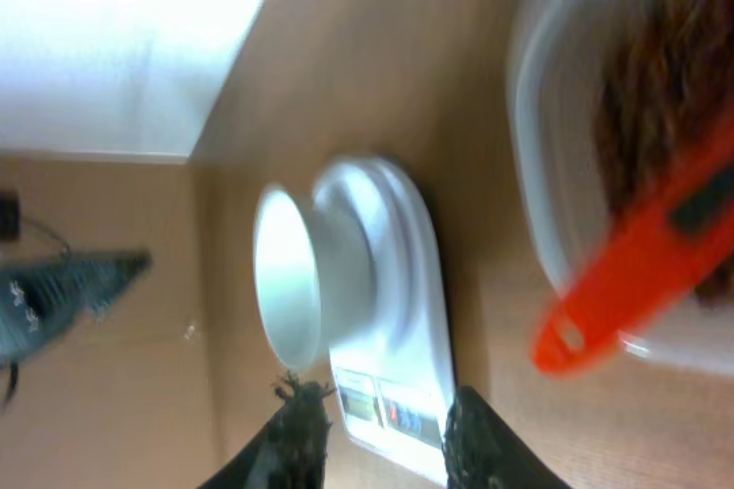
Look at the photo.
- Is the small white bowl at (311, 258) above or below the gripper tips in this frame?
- Above
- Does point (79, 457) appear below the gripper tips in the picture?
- Yes
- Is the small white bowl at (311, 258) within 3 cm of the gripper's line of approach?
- No
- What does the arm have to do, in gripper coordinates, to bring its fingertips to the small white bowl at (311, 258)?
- Left 4.7 cm / down 4.3 cm / forward 15.6 cm
